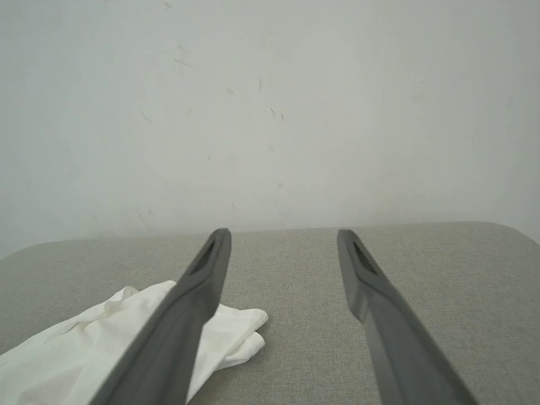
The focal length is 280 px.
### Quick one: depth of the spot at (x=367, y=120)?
~54.1 cm

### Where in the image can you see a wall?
(x=288, y=112)

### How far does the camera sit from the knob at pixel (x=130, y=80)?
I'd need a view that shows the knob, and this one doesn't.

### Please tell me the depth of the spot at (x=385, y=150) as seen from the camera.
~56.4 cm

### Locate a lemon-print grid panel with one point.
I can't spot any lemon-print grid panel.

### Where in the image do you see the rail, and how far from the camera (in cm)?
This image doesn't seem to have a rail in it.

